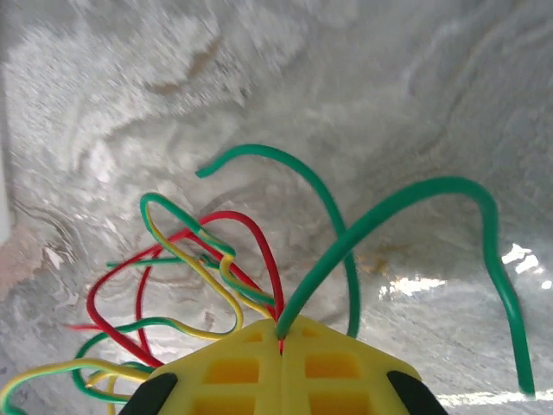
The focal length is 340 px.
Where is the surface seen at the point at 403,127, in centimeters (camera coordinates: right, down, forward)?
(2.9, -1.9, 7.9)

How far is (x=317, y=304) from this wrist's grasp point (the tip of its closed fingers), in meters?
0.03

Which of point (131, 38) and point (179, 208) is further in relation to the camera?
point (179, 208)

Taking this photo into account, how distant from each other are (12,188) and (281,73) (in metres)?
0.22

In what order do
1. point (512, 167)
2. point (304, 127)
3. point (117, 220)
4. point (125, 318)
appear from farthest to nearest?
point (125, 318) → point (117, 220) → point (304, 127) → point (512, 167)

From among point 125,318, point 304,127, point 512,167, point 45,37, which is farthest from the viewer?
point 125,318

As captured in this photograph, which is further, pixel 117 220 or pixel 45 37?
pixel 117 220

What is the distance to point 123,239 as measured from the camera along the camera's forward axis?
0.17 metres

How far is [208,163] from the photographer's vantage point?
0.12 m

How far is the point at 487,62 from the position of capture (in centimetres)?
6.5

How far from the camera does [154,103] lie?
0.12 m

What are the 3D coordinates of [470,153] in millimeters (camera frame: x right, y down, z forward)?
(42, -12, 74)

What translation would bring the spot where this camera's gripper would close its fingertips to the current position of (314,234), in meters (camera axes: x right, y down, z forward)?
(0.011, -0.027, 0.013)

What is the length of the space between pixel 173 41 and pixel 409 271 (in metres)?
0.10

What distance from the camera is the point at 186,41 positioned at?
10.0cm

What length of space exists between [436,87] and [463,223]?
3.3cm

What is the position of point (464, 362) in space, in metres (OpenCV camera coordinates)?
(0.055, 0.046, 0.098)

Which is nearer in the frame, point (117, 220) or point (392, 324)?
point (392, 324)

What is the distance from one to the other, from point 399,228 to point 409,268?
0.01 meters

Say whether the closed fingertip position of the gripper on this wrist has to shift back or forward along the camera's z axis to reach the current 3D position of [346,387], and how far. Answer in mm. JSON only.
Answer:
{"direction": "back", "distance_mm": 34}

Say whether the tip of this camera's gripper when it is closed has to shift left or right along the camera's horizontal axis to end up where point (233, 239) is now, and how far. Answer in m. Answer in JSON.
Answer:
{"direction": "left", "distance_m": 0.018}

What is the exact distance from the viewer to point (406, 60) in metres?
0.07

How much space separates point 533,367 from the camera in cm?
8.8

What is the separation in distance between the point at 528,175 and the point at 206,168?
9.3cm

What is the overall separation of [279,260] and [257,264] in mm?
12

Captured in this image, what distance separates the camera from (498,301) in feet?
0.28

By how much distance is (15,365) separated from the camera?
575mm
